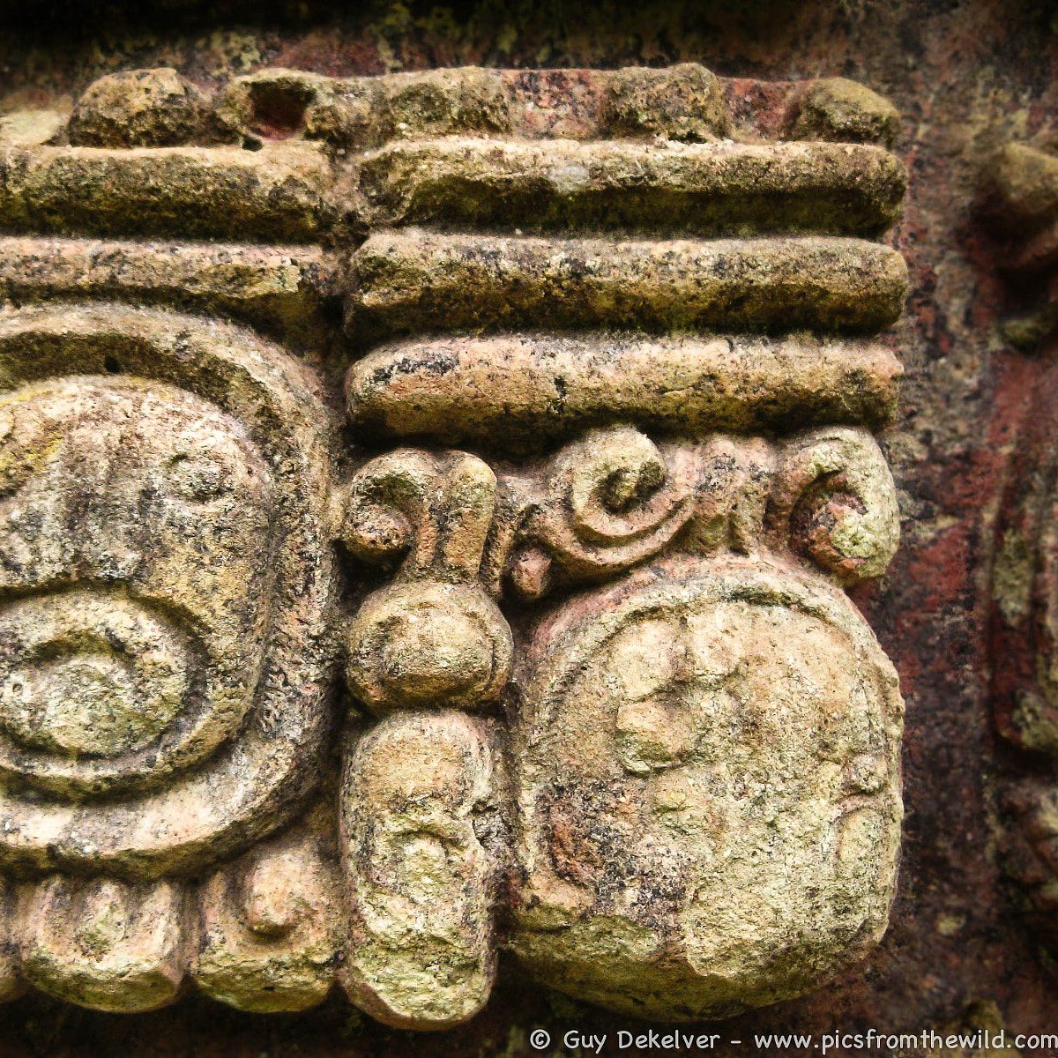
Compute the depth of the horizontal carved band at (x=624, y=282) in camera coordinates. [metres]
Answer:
Somewhere near 0.403 metres.
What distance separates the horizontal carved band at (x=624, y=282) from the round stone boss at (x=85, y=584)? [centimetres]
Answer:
Looks like 20.3 centimetres.
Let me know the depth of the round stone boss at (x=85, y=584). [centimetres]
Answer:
39.5 centimetres.
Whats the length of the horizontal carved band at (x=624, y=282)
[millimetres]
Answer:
close to 182 millimetres
